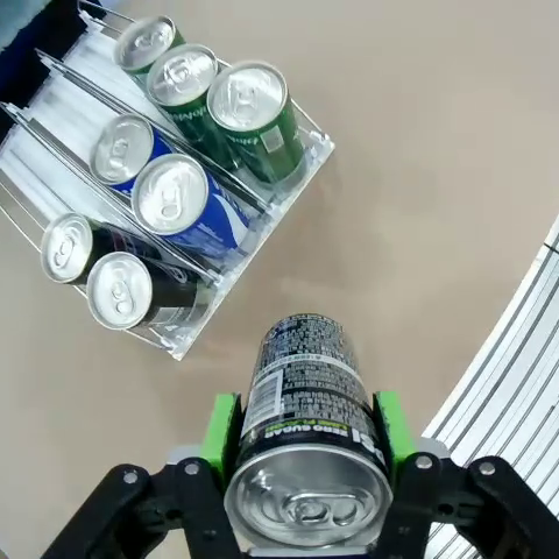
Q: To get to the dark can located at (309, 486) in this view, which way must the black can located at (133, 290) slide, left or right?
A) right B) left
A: A
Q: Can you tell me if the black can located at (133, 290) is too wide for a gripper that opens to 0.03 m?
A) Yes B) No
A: A
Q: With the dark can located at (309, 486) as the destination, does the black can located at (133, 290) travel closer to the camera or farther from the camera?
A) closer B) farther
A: A
